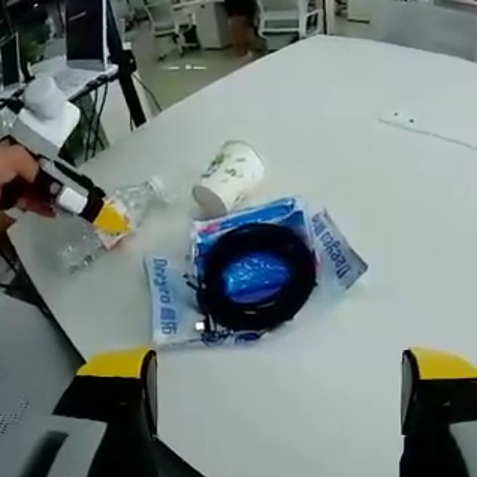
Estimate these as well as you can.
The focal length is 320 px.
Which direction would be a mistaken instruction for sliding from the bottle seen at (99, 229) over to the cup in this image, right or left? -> left
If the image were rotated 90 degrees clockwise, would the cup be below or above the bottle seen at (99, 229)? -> below
